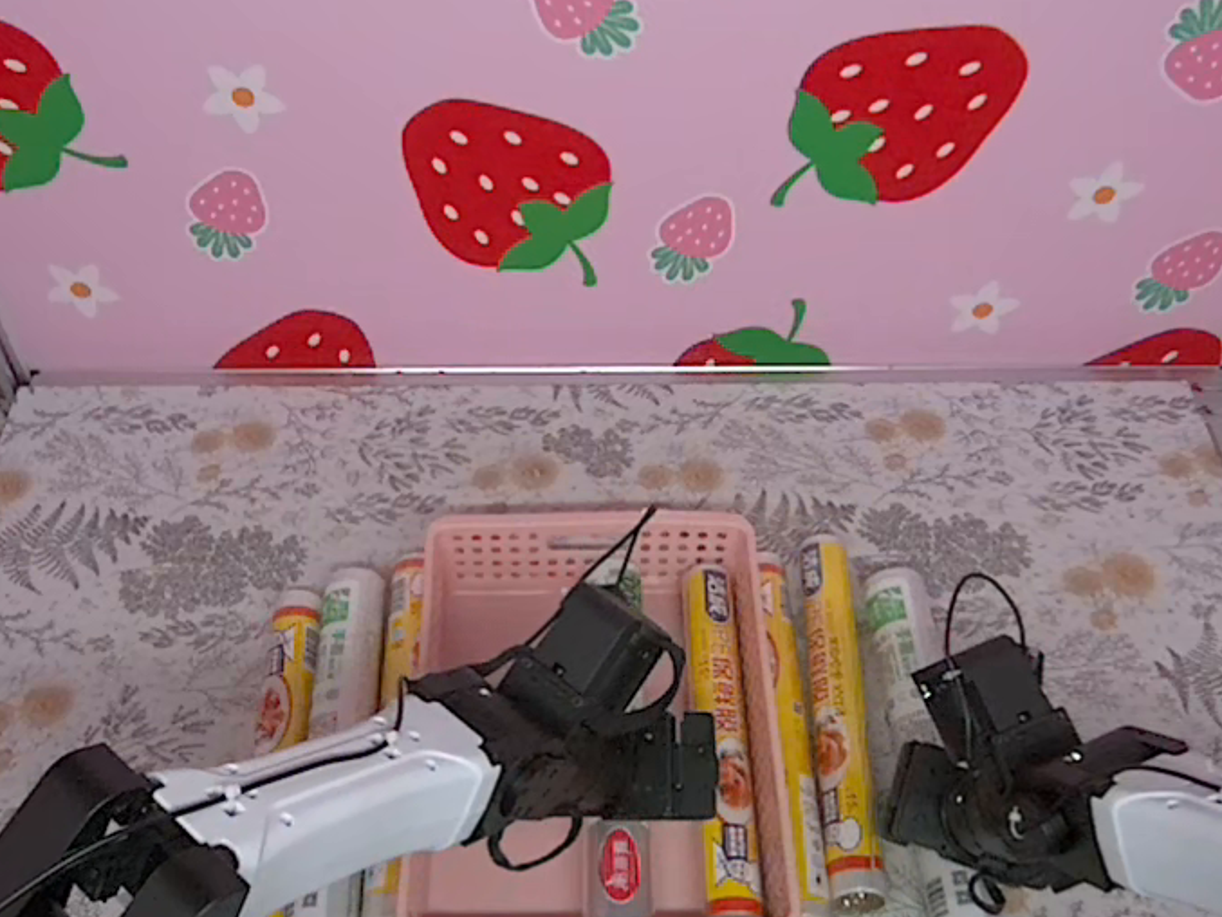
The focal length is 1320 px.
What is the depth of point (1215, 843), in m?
0.583
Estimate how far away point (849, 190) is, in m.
1.109
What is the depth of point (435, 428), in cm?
119.9
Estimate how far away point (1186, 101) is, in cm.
105.9
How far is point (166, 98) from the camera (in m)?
1.056
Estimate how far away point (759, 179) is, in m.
1.123
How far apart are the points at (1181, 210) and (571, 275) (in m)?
0.532
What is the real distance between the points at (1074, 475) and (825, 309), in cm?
26.6
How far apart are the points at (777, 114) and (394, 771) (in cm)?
69.2
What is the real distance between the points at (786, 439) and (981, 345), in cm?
22.8
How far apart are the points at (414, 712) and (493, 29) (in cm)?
59.8
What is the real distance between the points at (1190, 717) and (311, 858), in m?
0.754
